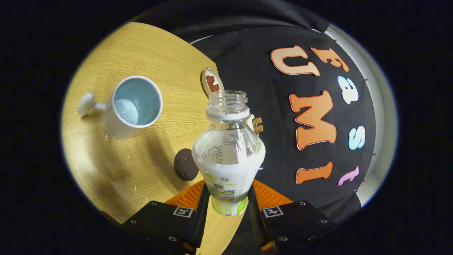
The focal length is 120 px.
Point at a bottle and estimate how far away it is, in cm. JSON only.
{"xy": [228, 156], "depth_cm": 7.7}
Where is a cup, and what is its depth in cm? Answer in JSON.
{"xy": [132, 106], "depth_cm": 15.0}
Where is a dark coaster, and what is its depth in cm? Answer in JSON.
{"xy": [185, 164], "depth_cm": 28.2}
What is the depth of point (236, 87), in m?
0.644
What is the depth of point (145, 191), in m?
0.151
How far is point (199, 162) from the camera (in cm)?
8.1
